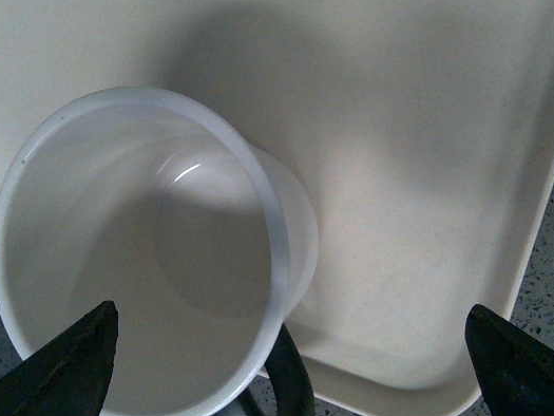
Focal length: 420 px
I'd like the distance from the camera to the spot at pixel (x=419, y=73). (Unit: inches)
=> 7.0
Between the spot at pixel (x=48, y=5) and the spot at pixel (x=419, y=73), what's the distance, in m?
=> 0.196
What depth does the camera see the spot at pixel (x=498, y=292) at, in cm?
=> 16.5
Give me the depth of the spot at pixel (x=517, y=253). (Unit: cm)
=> 16.4
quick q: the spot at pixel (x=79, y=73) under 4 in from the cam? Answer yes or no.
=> no
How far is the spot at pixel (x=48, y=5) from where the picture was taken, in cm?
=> 22.4
